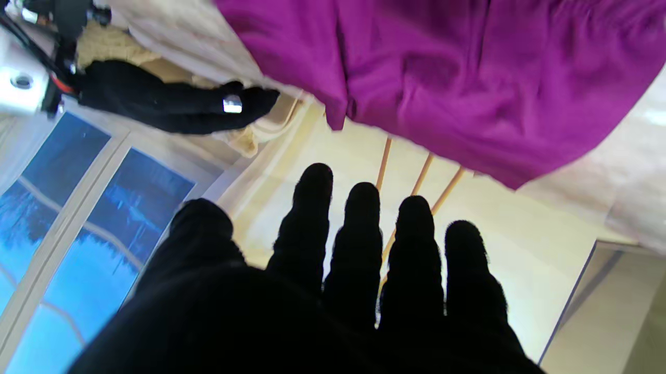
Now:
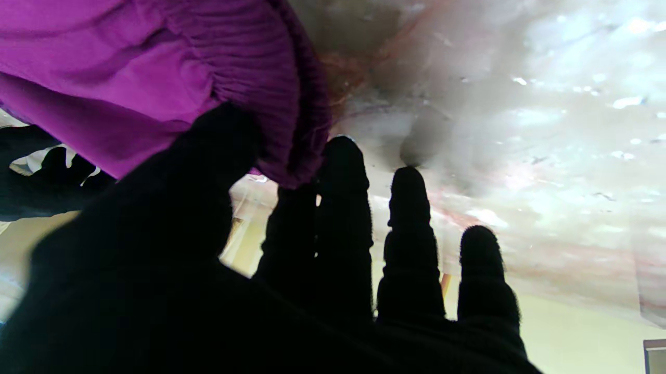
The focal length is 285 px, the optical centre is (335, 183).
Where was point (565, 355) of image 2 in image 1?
[535, 242]
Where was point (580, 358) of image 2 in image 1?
[546, 245]
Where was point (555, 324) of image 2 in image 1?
[537, 221]
